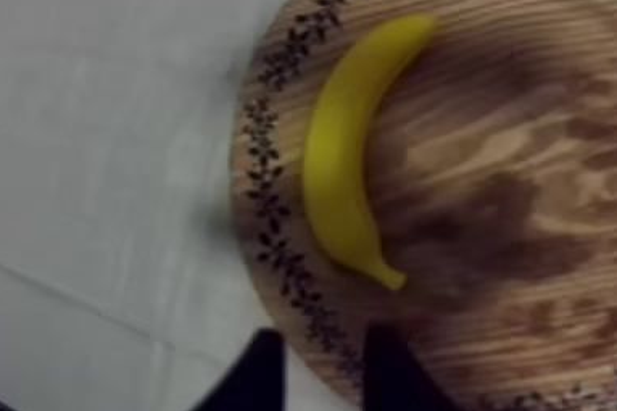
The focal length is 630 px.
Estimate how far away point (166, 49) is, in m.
0.380
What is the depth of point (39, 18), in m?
0.407
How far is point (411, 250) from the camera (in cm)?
34.6
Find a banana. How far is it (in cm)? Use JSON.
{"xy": [384, 52], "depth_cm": 32.2}
